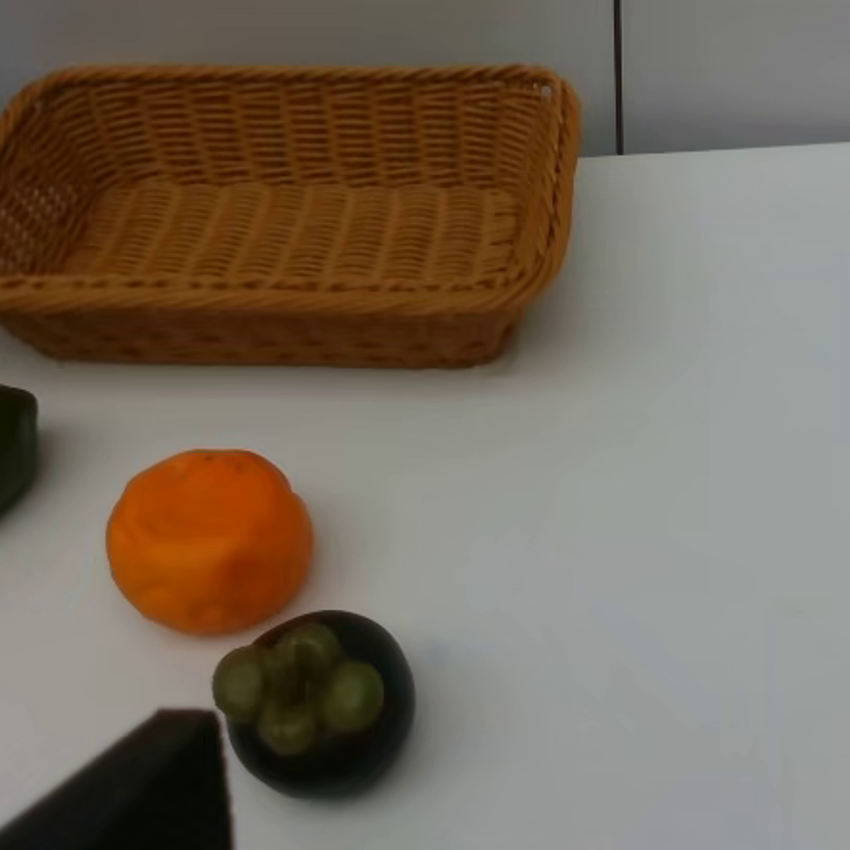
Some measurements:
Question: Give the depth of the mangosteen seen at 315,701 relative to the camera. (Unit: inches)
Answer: 14.8 in

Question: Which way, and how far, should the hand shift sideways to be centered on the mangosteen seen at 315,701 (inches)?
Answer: left by 3.6 in

